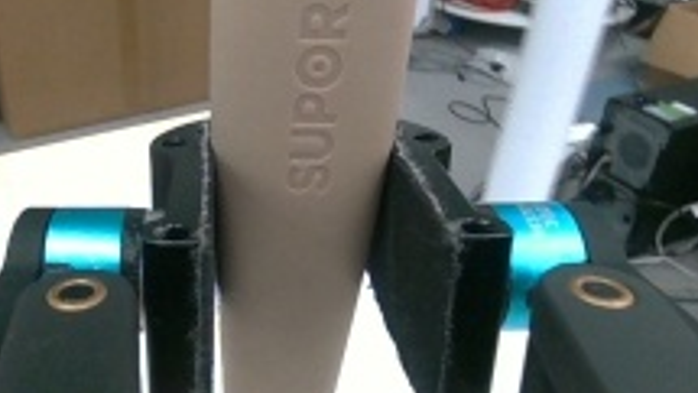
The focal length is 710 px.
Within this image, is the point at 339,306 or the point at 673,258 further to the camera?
the point at 673,258

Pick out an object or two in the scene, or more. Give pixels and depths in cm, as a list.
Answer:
- spoon handle (316, 4): 7.7 cm

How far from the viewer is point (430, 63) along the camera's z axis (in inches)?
108.35

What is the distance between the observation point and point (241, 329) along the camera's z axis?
11.3 centimetres

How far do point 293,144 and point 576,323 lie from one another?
0.037 meters

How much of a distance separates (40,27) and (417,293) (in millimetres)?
1988

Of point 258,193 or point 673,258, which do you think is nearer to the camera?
point 258,193

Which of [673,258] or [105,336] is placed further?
[673,258]

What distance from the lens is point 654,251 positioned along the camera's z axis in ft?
5.907

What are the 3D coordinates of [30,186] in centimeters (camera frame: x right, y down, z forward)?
(-31.2, -0.8, 65.4)

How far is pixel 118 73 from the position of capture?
79.92 inches

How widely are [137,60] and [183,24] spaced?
17.8 centimetres

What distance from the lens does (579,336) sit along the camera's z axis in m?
0.066

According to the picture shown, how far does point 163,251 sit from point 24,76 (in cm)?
202.8

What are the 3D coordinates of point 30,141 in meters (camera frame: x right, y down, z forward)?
(-0.939, -0.160, 1.962)

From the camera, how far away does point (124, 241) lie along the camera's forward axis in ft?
0.258

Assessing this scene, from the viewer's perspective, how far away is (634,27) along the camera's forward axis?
3176 millimetres

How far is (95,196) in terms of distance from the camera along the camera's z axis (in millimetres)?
655
